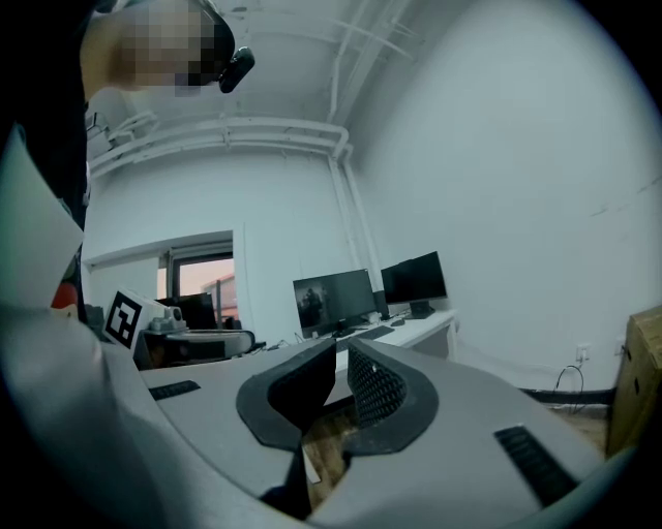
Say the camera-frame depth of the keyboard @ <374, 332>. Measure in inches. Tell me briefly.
The keyboard @ <374, 332> appears at a camera distance of 37.5 inches.

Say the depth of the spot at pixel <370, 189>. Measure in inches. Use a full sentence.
The spot at pixel <370, 189> appears at a camera distance of 73.2 inches.

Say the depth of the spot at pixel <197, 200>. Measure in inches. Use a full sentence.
The spot at pixel <197, 200> appears at a camera distance of 46.1 inches.

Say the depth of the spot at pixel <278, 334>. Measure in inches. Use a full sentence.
The spot at pixel <278, 334> appears at a camera distance of 45.1 inches.

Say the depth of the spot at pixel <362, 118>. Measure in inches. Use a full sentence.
The spot at pixel <362, 118> appears at a camera distance of 70.8 inches.

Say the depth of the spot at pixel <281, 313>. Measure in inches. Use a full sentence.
The spot at pixel <281, 313> appears at a camera distance of 47.4 inches.

